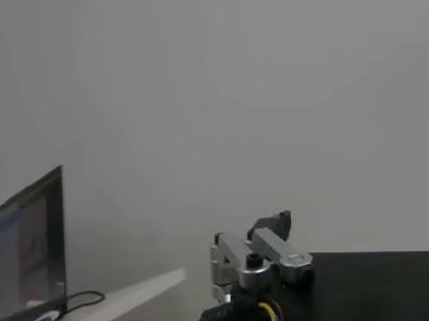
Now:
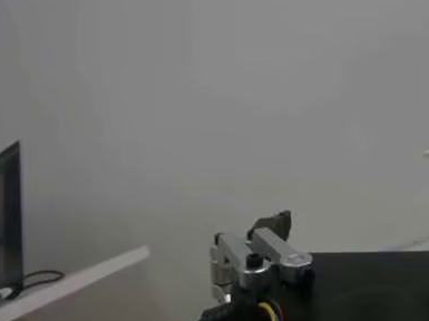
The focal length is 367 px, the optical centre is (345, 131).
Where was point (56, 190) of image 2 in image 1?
[92, 211]
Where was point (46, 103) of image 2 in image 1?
[82, 127]
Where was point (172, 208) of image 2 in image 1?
[203, 228]
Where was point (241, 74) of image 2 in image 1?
[268, 95]
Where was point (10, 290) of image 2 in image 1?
[57, 313]
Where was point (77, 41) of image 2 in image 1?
[111, 68]
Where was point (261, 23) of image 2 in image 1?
[287, 45]
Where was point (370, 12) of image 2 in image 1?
[394, 31]
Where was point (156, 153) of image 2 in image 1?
[187, 174]
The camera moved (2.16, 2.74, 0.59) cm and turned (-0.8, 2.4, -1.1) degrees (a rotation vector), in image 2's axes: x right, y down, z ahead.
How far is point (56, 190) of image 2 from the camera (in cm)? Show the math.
Match in image 1: (92, 211)
Lens distortion: too large to triangulate
Depth ≈ 73.7 cm
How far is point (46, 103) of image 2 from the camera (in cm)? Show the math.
Match in image 1: (82, 127)
Lens distortion: too large to triangulate
Depth ≈ 72.8 cm
